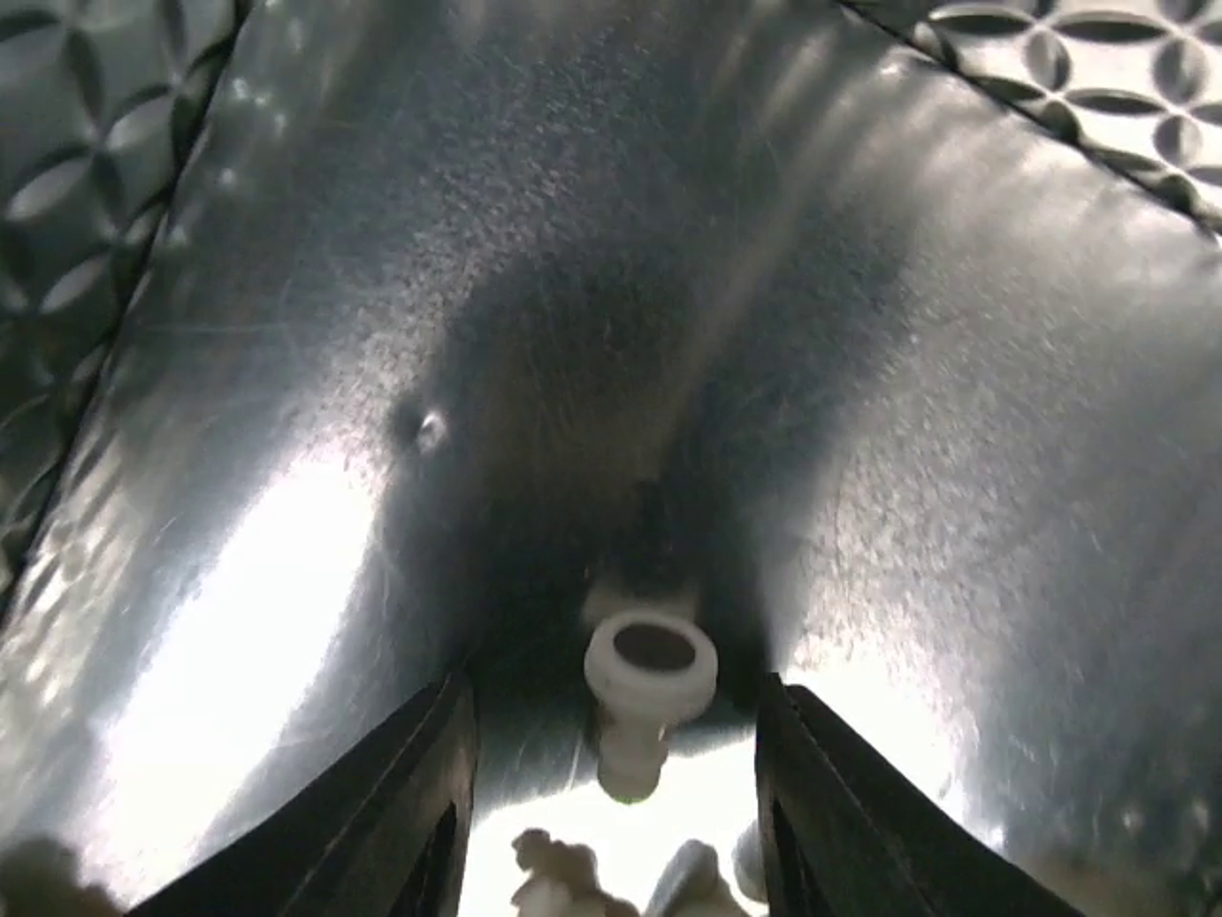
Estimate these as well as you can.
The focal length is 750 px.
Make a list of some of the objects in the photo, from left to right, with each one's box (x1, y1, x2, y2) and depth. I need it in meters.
1. embossed metal sheet: [0, 0, 237, 617]; 0.072 m
2. embossed metal sheet: [0, 0, 1222, 915]; 0.097 m
3. white plastic plug: [584, 611, 718, 802]; 0.093 m
4. embossed metal sheet: [915, 0, 1222, 229]; 0.078 m

